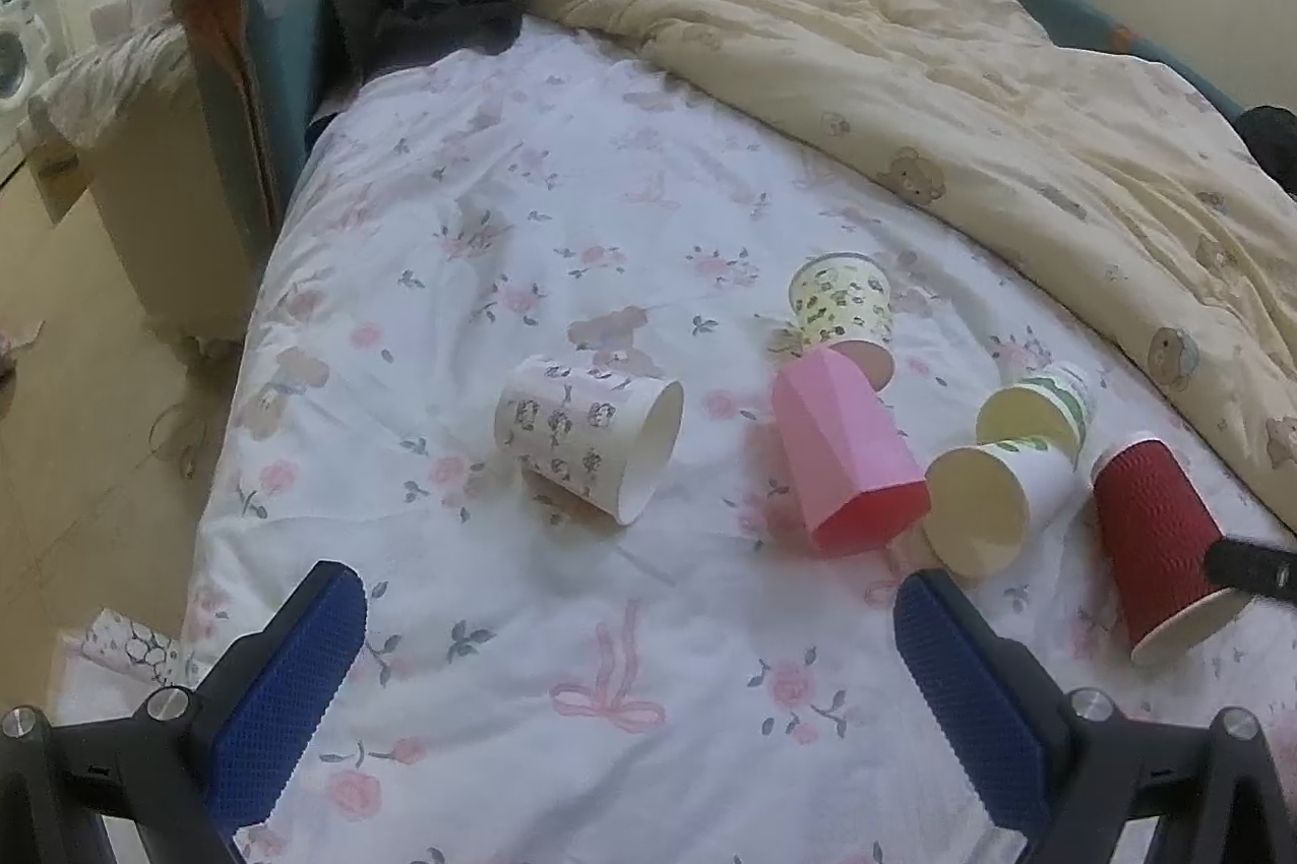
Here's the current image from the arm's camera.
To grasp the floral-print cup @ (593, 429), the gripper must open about 58 mm.
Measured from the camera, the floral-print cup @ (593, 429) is 269 mm away.
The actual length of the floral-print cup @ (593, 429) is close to 92 mm.
